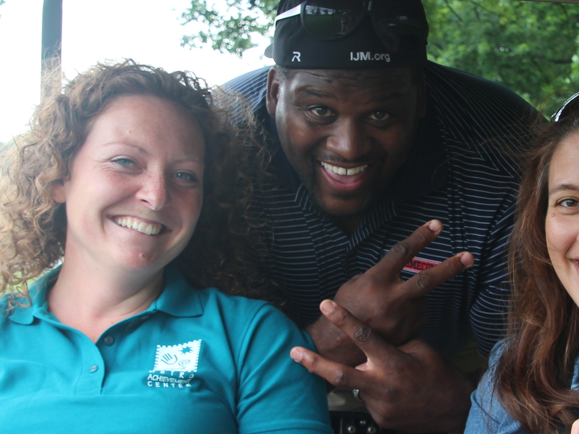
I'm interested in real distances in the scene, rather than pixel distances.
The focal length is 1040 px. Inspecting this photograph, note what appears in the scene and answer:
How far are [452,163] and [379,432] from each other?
0.66 m

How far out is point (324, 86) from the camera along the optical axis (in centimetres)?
231

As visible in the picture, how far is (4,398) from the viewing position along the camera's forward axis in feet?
6.16

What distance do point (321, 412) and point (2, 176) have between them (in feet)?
2.83

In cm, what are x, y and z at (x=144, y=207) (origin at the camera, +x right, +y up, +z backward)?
(-27, 2, -198)

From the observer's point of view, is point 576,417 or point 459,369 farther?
point 459,369

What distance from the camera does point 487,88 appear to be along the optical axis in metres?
2.80

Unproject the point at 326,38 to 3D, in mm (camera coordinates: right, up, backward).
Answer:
(82, 383, -2249)

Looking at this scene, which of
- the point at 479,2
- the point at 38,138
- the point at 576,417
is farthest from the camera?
the point at 479,2

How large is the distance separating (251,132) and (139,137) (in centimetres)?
35

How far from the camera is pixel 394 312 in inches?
87.1

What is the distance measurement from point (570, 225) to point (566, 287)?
0.13 metres

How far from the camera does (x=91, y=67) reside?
2.16 meters

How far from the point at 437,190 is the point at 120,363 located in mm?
902

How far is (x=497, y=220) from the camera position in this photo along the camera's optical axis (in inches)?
94.5

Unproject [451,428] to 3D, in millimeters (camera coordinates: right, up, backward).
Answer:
(352, -460, -2213)

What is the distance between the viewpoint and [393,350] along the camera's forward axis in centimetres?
216

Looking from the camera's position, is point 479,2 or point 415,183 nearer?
point 415,183

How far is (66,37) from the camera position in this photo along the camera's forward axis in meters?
2.42

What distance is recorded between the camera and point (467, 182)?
244 centimetres

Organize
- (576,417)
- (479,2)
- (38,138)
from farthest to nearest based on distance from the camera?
(479,2)
(38,138)
(576,417)

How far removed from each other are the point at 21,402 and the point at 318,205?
0.87 m

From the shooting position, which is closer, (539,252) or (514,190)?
(539,252)
